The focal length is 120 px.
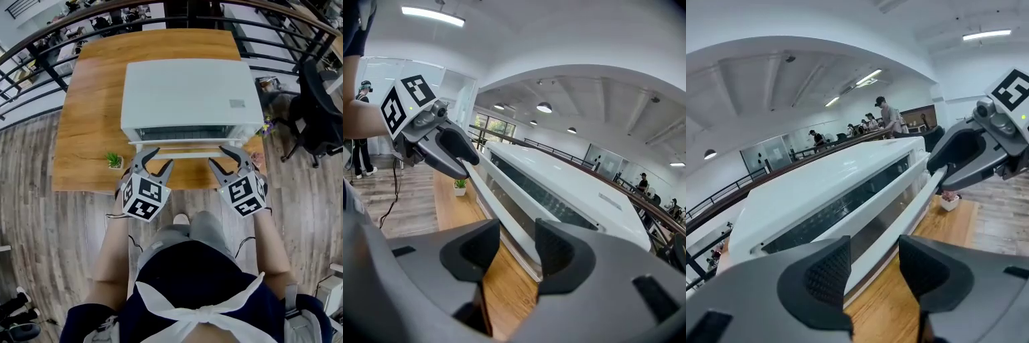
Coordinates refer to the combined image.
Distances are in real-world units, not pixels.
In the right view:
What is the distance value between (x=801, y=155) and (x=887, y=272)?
5384 millimetres

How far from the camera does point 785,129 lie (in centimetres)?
478.4

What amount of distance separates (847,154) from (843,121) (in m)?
5.71

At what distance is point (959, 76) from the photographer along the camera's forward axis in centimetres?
259.5

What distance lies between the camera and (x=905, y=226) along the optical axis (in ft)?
0.34

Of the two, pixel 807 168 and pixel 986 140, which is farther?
pixel 807 168

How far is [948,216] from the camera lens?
1.092 feet

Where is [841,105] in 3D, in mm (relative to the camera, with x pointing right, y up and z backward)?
(-802, 3076, -5514)

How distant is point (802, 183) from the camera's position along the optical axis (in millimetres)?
199

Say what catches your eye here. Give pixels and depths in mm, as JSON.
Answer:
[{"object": "handle", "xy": [897, 224], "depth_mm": 108}]

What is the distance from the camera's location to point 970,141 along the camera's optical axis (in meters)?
0.14

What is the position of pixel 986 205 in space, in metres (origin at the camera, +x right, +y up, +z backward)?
(1.492, -0.398, -0.978)

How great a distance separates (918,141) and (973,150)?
14.8 cm

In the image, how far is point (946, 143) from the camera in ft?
0.55

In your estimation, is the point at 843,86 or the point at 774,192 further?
the point at 843,86

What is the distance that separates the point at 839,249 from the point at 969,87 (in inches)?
196.73

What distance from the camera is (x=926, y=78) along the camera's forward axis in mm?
2713

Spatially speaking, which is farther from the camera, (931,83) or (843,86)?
(843,86)
